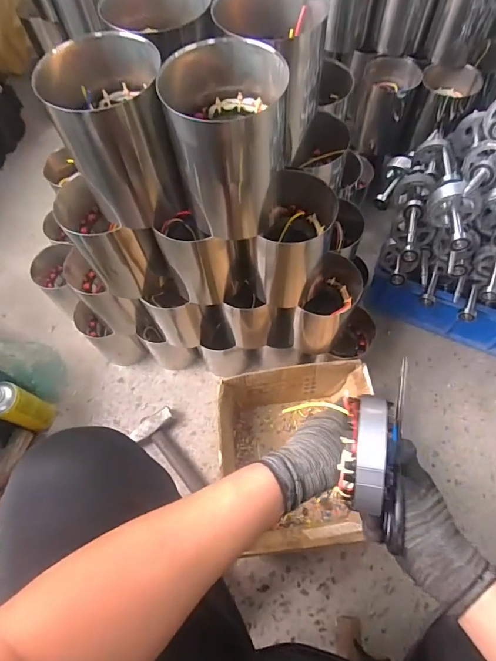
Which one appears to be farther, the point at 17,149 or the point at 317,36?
the point at 17,149

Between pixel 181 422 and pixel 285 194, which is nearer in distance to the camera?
pixel 285 194

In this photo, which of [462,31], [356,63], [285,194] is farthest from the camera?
[356,63]

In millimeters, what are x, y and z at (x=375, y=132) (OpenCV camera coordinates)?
(302, -470, 948)

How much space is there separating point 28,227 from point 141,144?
2.698 feet

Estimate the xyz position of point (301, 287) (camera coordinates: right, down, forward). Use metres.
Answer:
(0.082, -0.066, 0.606)

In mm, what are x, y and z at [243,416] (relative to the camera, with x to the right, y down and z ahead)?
(-9, 182, 842)

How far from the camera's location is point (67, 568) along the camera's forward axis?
0.982 ft

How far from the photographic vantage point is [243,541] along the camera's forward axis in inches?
13.78

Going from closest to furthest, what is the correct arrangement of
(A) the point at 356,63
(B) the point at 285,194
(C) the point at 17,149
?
(B) the point at 285,194, (A) the point at 356,63, (C) the point at 17,149

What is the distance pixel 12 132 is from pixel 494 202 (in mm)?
1284

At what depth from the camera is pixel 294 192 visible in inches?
22.64

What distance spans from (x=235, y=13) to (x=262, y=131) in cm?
16.2

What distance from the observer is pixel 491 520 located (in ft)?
2.49

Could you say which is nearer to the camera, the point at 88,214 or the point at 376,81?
the point at 88,214

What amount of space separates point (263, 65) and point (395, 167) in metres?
0.50

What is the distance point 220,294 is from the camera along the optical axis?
2.081 ft

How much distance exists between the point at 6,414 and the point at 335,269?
25.68 inches

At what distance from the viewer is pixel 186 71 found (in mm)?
386

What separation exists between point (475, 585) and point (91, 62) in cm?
62.2

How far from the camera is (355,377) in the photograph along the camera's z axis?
765 mm

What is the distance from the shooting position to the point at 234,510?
34.5cm

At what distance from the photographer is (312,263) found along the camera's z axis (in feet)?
1.85
